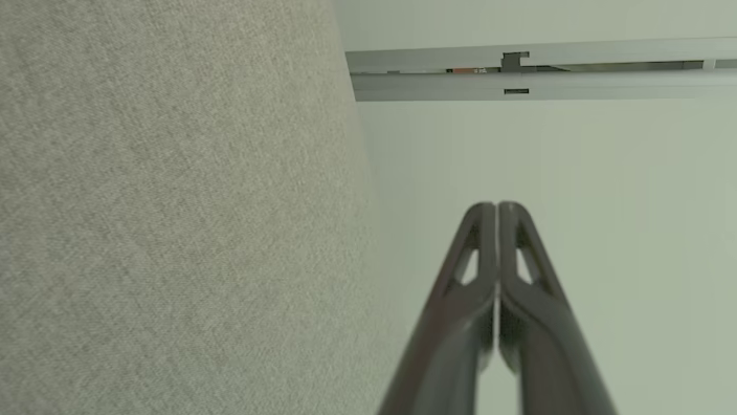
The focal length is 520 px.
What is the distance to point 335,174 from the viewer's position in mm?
369

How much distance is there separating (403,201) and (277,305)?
56.8 centimetres

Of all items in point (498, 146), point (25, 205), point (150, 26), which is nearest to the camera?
point (25, 205)

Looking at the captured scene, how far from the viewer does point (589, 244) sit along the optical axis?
2.591ft

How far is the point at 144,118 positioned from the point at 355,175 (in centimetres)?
21.6

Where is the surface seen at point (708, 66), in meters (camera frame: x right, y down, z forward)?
(0.447, -0.188, 0.591)

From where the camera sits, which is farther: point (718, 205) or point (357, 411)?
point (718, 205)

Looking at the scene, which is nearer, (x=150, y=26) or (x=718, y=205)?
(x=150, y=26)

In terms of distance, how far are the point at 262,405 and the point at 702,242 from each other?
72.8 cm

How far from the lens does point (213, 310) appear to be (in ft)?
0.79

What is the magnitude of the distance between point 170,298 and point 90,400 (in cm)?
4.4

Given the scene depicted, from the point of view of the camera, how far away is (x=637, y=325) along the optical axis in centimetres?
86.0

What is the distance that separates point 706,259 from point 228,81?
787 mm

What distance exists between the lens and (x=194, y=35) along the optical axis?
9.02 inches

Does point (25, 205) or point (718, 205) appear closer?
point (25, 205)

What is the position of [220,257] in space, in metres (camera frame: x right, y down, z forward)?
(-0.063, 0.022, 0.247)

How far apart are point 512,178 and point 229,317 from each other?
1.946 ft

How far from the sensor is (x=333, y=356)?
1.182 feet

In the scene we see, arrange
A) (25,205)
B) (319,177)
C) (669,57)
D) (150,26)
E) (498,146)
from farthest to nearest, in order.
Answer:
(498,146) → (669,57) → (319,177) → (150,26) → (25,205)

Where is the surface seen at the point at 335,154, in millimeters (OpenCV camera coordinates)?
(-21, -37, 371)

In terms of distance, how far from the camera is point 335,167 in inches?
14.56

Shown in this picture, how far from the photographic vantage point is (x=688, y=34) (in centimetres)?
55.9

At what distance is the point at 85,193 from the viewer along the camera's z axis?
0.603ft
